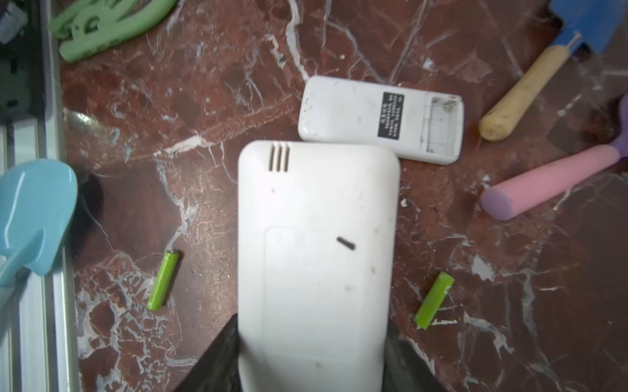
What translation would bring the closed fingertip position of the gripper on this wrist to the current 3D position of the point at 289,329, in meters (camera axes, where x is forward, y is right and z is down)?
(-0.024, -0.004, -0.011)

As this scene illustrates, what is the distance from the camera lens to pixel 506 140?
0.632 feet

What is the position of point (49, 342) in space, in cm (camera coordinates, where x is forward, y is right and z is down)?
(18.2, -21.2, 11.2)

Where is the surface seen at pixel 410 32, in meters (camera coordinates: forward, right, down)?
(0.209, 0.099, -0.147)

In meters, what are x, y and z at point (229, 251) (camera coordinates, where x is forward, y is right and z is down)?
(0.188, -0.065, 0.043)

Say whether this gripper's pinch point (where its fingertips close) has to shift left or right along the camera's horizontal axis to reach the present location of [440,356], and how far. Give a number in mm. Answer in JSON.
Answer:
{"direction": "right", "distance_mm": 106}

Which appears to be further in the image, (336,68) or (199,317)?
(336,68)

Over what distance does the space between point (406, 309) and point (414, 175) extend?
10.4 centimetres

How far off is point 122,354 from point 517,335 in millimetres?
315

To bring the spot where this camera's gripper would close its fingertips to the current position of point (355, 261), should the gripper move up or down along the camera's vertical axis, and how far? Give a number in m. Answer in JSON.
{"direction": "up", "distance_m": 0.032}

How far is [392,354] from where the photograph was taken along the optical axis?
0.233 ft

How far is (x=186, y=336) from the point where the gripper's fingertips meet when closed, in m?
0.140

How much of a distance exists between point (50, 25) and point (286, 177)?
1.041 ft

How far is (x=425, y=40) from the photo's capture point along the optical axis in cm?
20.8

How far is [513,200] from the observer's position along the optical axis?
16.2 cm

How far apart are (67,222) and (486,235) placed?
1.120 ft

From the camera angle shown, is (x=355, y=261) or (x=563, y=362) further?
(x=563, y=362)

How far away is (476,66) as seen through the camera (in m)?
0.202

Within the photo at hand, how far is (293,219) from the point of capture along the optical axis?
0.069m

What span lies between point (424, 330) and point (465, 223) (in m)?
0.089

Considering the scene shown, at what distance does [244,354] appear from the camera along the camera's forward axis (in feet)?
0.244

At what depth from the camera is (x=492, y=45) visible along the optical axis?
0.205 m

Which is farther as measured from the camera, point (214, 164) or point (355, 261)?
point (214, 164)

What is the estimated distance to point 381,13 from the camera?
21.3 cm

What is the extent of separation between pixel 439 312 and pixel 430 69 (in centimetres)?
19.9
